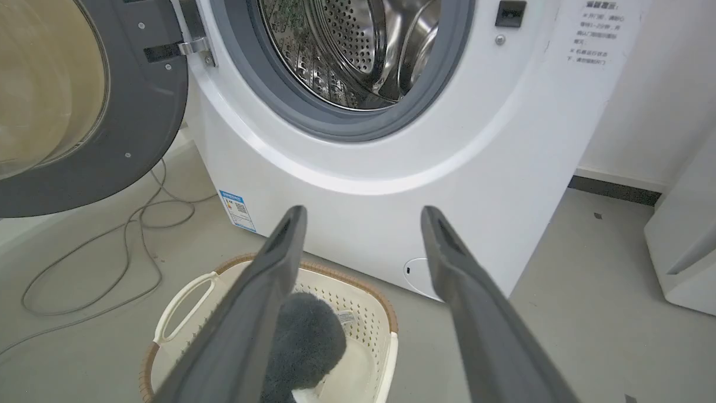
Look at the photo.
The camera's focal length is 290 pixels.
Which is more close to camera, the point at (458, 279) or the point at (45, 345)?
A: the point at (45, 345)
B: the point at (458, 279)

B: the point at (458, 279)

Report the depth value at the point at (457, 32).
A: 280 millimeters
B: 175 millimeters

A: 280 millimeters

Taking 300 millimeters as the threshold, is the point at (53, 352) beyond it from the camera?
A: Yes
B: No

A: Yes

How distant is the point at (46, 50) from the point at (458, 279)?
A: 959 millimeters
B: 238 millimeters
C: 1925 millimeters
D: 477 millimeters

D: 477 millimeters

